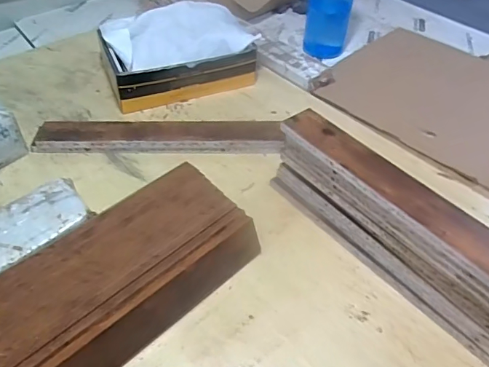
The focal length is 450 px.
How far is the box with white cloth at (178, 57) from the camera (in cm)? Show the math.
Endpoints: (105, 69), (258, 34)
Actual size ≈ 34.3 cm
Size in pixels = √((258 - 105)² + (69 - 34)²) = 157 px
Depth = focal length × actual size / size in pixels = 450 × 34.3 / 157 = 98.3 cm
